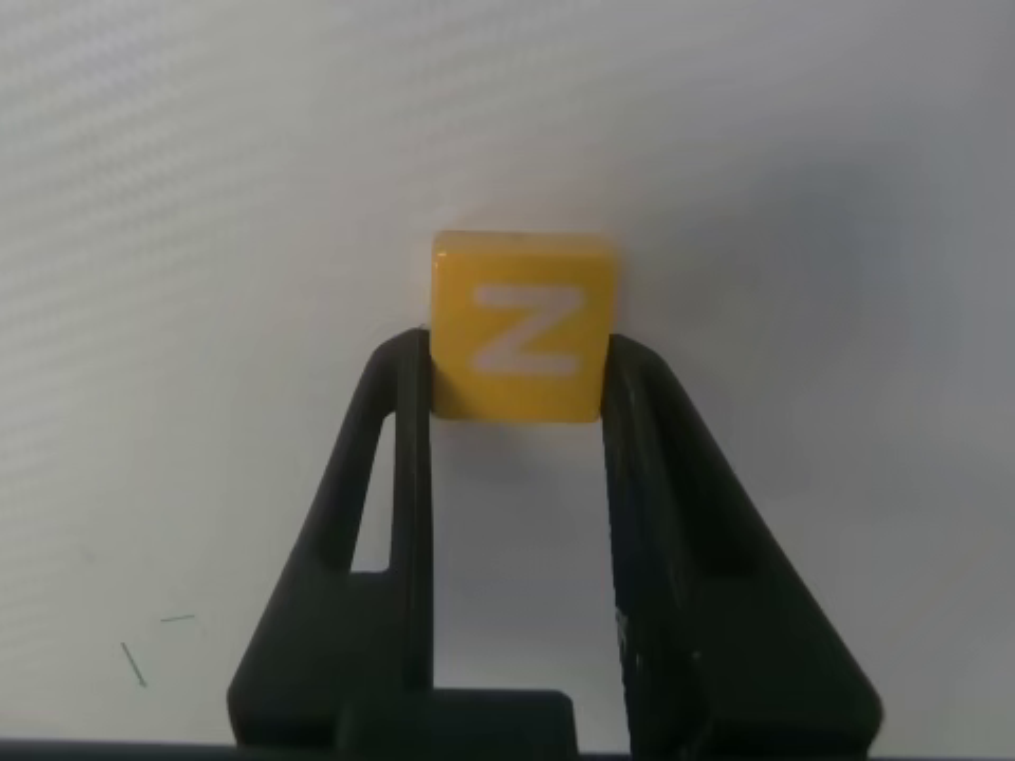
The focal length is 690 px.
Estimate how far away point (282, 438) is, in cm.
13.7
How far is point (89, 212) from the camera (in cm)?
11.9
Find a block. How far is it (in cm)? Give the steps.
Location: (523, 286)
Edges: (519, 419), (525, 235)
Size in pixels = sqrt((525 - 519)**2 + (419 - 235)**2) = 184 px
Real size ~ 3.2 cm
Depth = focal length * real size / size in pixels = 690 * 3.2 / 184 = 12.0 cm
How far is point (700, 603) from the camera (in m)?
0.076
